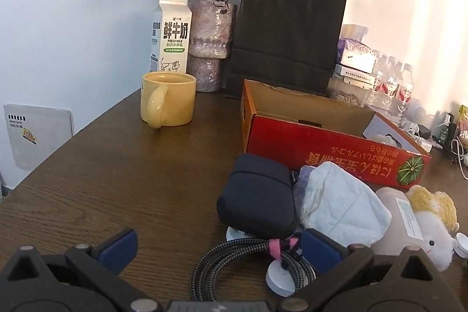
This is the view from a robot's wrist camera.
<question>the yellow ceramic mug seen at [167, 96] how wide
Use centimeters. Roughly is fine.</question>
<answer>Maybe 9 cm.</answer>
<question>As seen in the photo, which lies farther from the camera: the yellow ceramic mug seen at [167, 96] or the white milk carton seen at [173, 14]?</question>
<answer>the white milk carton</answer>
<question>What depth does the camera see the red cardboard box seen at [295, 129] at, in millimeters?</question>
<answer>It's roughly 324 mm from the lens.</answer>
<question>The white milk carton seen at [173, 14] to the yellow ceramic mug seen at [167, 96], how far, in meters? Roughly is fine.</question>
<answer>It comes to 0.25 m.</answer>
